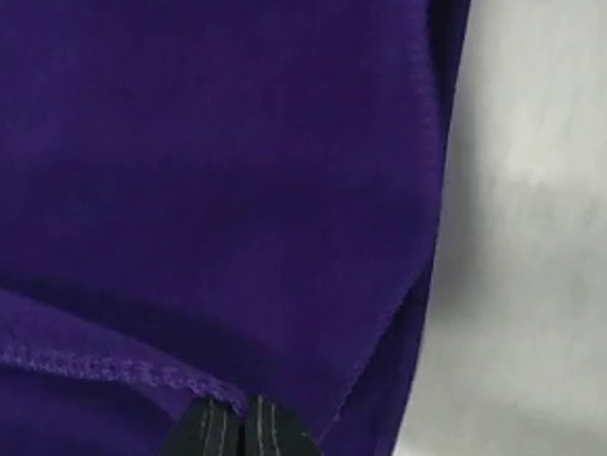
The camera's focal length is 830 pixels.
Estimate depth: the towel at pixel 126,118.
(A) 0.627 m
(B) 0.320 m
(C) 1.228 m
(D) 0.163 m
(B)
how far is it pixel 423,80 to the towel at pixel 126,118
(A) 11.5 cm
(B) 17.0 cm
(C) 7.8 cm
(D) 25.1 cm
(A)
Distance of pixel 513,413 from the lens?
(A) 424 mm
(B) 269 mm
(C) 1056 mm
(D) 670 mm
(B)
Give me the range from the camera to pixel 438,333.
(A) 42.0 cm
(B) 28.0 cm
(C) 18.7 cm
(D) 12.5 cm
(B)
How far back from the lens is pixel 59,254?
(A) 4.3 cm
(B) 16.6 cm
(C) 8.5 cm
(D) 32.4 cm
(D)
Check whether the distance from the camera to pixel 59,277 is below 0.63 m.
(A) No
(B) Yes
(B)
